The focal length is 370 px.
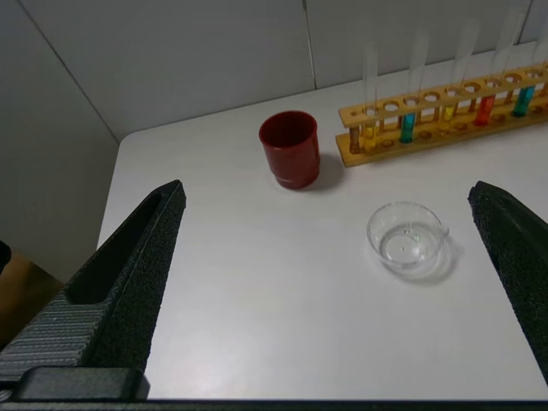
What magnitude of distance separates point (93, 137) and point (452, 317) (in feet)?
2.33

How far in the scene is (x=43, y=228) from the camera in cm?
97.1

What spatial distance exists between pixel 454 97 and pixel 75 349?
52.7 cm

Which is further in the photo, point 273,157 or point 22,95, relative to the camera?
point 22,95

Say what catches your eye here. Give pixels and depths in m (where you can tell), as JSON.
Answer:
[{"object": "dark red cup", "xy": [290, 146]}, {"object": "container", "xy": [406, 237], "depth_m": 0.459}]

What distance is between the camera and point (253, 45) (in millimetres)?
630

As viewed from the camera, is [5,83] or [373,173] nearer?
[373,173]

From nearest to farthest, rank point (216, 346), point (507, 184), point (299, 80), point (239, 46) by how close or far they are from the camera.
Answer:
point (216, 346) → point (507, 184) → point (239, 46) → point (299, 80)

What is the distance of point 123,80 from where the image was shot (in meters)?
0.66

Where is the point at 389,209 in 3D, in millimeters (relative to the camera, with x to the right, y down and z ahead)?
(155, 6, 482)

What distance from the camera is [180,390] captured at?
1.346 ft

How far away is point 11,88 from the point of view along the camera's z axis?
25.70 inches

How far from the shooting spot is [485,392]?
1.125ft

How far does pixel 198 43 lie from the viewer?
618 mm

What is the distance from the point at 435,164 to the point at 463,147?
0.180 ft

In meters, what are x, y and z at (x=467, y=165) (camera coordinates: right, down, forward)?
(0.279, -0.058, 0.509)

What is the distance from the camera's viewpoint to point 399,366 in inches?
14.77

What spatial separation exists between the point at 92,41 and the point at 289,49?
0.32m
